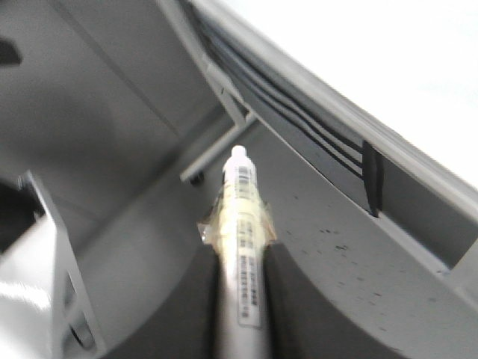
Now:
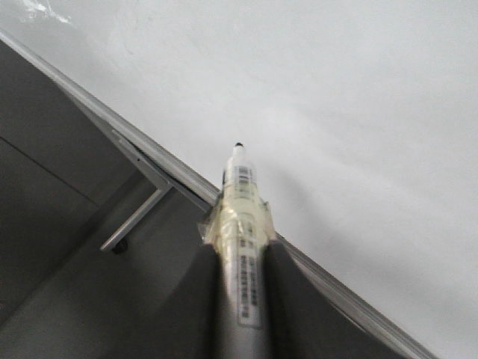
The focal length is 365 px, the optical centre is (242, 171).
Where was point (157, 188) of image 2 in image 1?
[235, 123]
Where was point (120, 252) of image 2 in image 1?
[197, 184]
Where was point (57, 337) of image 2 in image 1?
[139, 251]
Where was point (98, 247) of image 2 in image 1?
[178, 175]
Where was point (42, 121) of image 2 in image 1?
[137, 45]
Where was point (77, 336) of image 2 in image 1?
[156, 252]
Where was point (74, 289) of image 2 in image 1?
[155, 211]
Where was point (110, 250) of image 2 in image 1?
[189, 180]
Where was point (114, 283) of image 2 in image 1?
[190, 210]
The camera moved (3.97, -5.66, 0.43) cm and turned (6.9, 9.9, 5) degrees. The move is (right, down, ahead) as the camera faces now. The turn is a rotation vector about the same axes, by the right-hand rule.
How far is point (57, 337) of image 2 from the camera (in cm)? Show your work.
Match in image 1: (139, 251)
Lens distortion: small
Corrected for the turn = (139, 251) rotated by (-6.9, -9.9, -5) degrees = (72, 319)
Parallax in y = 319 - 337 = -18 px
Pixels from centre = 319 - 171 = 148 px
Depth = (focal length · move down - pixels from centre · move ahead) / parallax = (365 · (-5.66) - 148 · 0.43) / (-18) = (-2065.9 - 63.64) / (-18) = -2129.54 / (-18) = 118.3 cm
